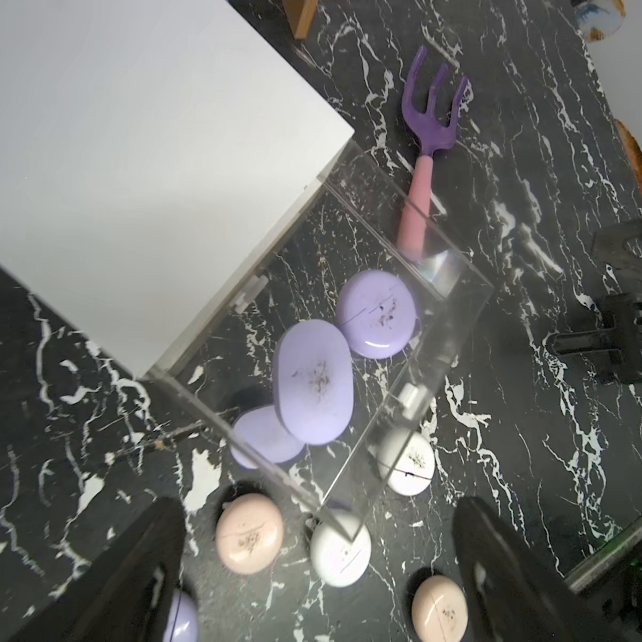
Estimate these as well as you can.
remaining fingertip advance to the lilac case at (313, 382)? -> approximately 9.0 cm
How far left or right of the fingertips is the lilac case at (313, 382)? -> left: 0.5 cm
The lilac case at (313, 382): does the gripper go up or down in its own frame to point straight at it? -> down
